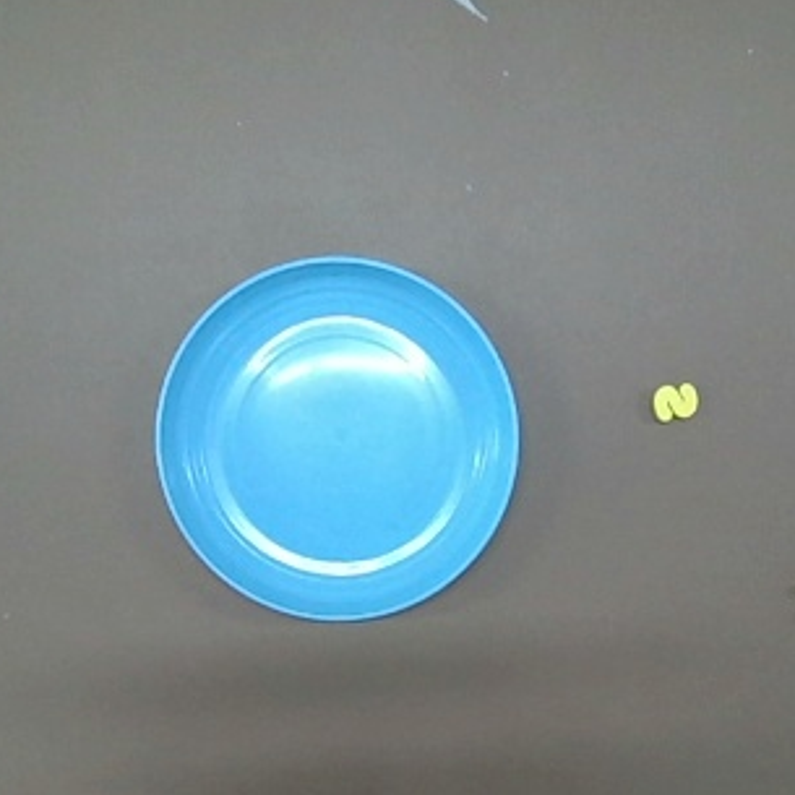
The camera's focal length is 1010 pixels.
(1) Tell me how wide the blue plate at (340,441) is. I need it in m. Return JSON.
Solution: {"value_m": 0.197}
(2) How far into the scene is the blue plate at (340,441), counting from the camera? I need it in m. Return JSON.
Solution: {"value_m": 0.567}
